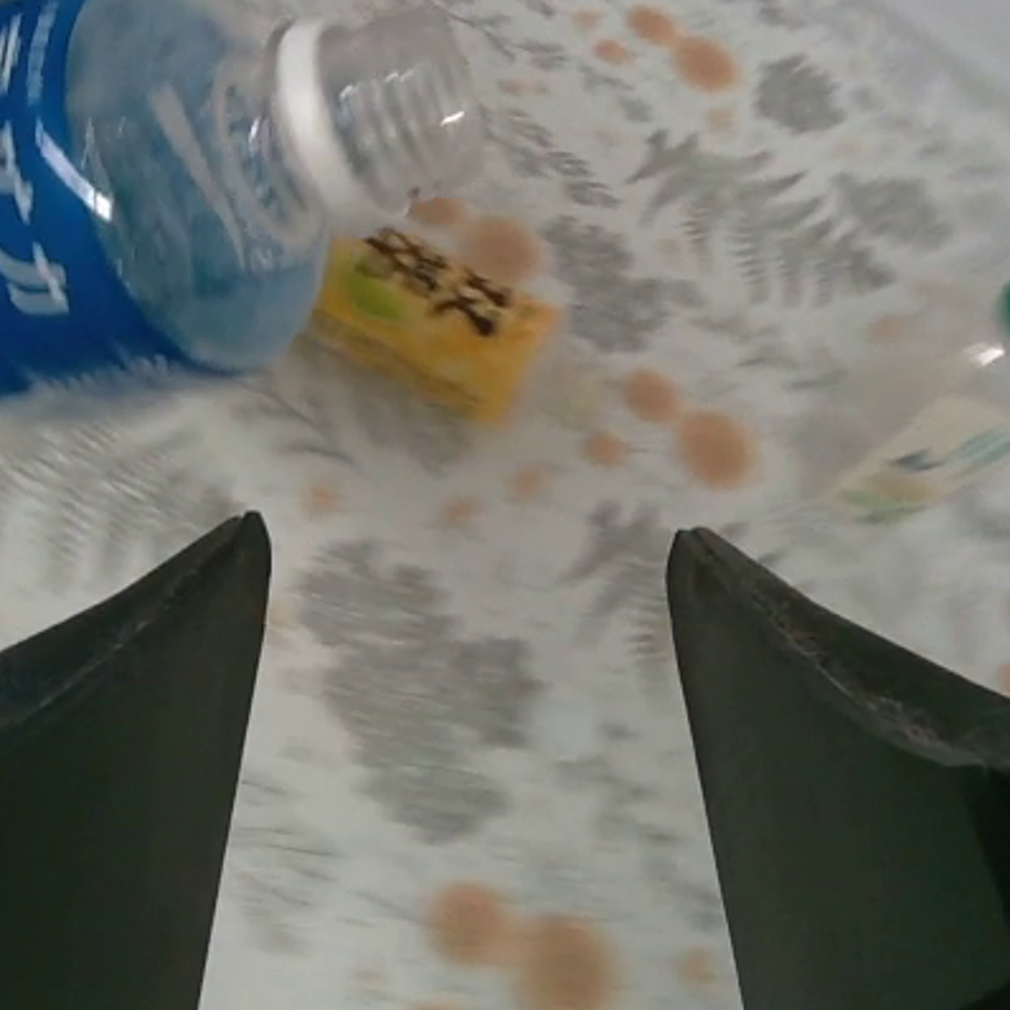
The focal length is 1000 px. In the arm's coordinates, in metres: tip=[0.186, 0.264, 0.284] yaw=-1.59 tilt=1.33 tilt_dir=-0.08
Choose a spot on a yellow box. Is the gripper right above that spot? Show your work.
Yellow box: at (425, 308)
Spot straight below the gripper: (300, 765)
Error right in the picture ~ 0.032 m
Error up in the picture ~ 0.178 m
Picture right, in the arm's axes = (cos(yaw), sin(yaw)) = (cos(-1.59), sin(-1.59)) = (-0.019, -1.000)
Picture up, in the arm's axes = (-sin(yaw), cos(yaw)) = (1.000, -0.019)
Move = error right * picture right + error up * picture up = 0.032 * (-0.019, -1.000) + 0.178 * (1.000, -0.019) = (0.177, -0.035) m
New position = tip + move = (0.186, 0.264) + (0.177, -0.035) = (0.363, 0.229) m
Distance to move = sqrt(0.177**2 + (-0.035)**2) = 0.180 m
Lined up (within 0.02 m)? 0.180 >= 0.02, so no
